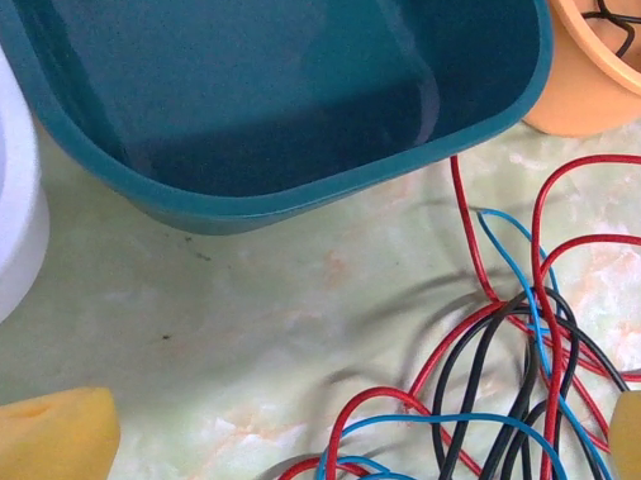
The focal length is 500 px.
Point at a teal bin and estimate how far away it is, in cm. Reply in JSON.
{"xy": [243, 76], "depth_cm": 19.9}
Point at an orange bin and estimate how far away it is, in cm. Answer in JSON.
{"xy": [598, 90], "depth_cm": 18.9}
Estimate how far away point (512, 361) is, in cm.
20.9
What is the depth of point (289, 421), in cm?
17.5
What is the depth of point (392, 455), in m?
0.183
